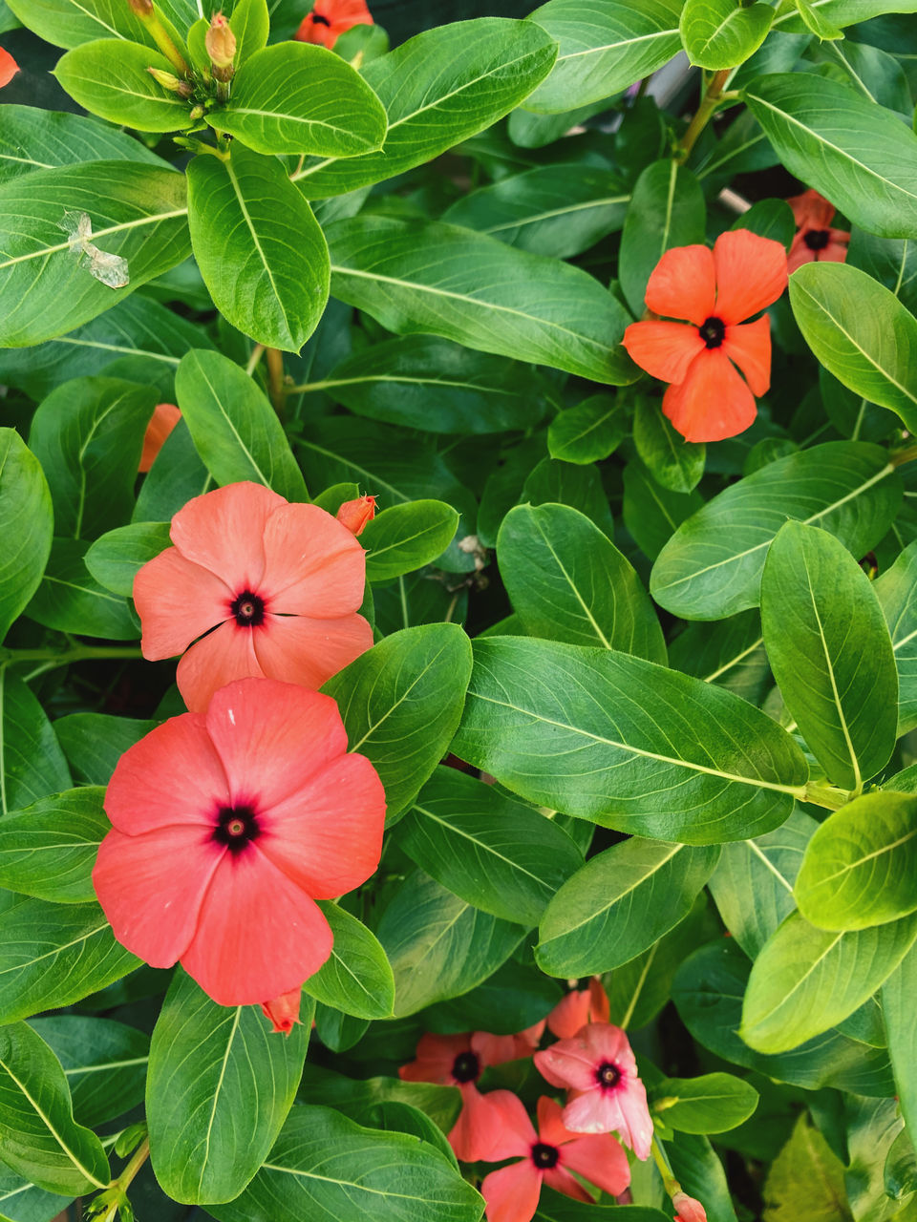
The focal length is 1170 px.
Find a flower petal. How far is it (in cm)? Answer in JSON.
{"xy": [254, 933], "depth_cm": 15.5}
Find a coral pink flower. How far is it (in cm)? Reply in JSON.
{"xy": [240, 838], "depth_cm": 16.3}
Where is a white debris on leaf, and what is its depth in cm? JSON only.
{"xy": [93, 253], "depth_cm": 18.9}
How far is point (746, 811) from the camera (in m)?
0.182
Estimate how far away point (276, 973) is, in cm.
15.3
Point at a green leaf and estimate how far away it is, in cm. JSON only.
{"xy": [627, 742], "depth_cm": 18.0}
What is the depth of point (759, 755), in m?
0.184
